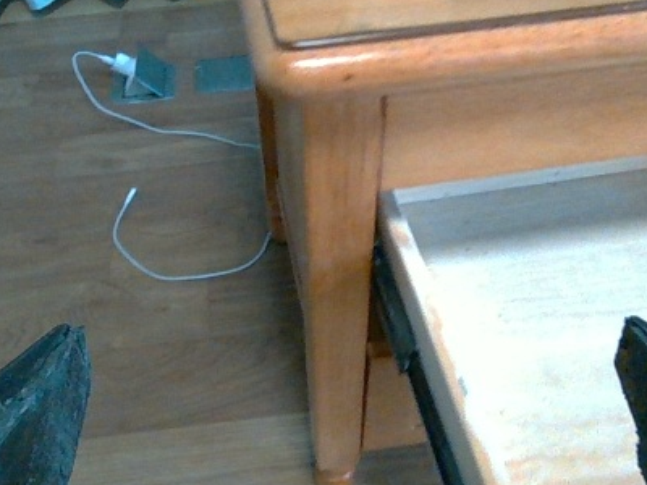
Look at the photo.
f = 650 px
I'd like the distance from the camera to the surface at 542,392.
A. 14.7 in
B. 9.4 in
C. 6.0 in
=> A. 14.7 in
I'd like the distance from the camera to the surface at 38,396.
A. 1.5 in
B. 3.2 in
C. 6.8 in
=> B. 3.2 in
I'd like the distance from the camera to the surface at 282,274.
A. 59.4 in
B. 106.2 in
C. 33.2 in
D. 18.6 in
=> C. 33.2 in
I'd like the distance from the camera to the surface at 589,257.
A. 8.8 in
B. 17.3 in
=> B. 17.3 in
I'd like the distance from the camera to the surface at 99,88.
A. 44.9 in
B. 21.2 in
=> A. 44.9 in
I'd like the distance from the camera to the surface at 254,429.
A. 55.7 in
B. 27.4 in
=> B. 27.4 in
